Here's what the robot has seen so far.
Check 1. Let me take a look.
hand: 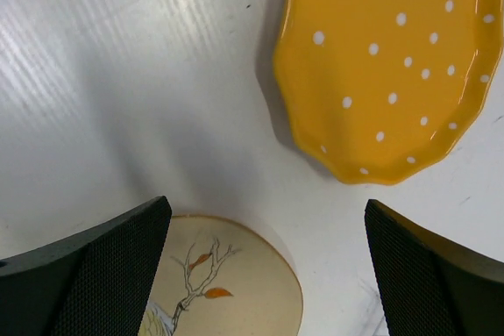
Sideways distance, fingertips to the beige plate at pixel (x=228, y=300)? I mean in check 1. 3.2 centimeters left
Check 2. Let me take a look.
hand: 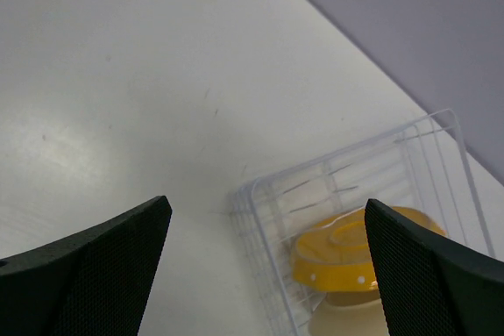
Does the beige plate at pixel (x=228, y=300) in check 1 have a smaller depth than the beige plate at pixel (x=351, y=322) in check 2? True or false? True
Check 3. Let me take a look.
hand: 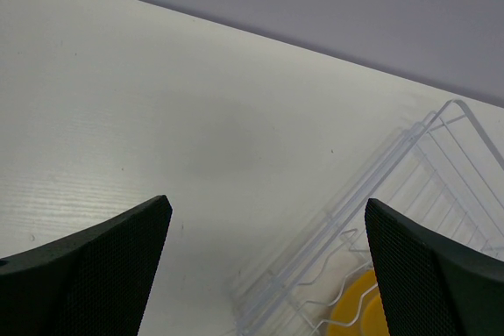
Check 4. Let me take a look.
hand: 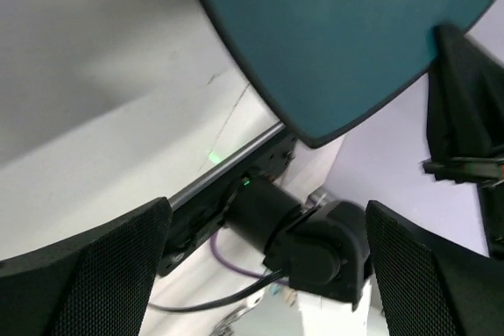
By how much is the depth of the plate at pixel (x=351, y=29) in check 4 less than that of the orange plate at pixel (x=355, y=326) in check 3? 20.9 centimeters
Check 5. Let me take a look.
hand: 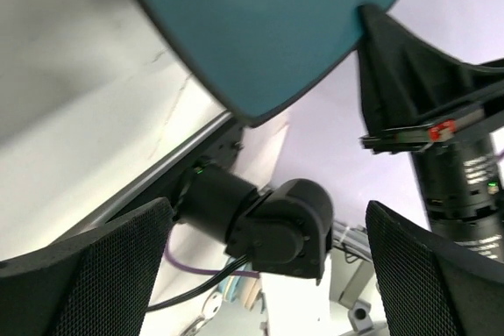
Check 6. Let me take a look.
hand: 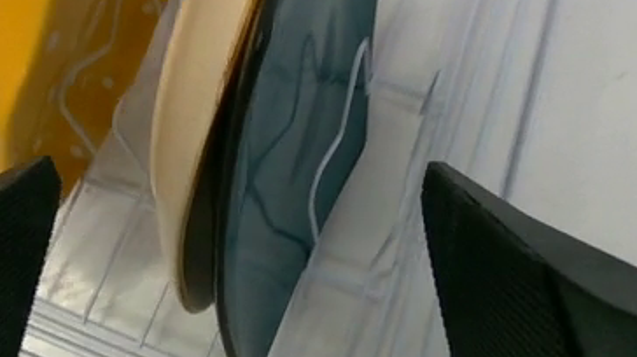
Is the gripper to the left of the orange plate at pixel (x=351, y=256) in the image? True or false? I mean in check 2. True
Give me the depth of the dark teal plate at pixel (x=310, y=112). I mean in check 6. 25.9 centimeters
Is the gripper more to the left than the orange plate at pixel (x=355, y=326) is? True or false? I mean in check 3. True
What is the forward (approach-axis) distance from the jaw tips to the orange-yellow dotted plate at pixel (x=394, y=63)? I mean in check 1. 13.1 centimeters
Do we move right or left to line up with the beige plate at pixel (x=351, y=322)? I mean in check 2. Right
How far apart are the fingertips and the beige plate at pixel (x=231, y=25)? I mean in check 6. 5.3 centimeters
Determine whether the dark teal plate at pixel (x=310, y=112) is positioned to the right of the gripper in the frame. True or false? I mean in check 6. True
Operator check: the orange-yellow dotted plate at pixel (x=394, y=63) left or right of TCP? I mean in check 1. Right
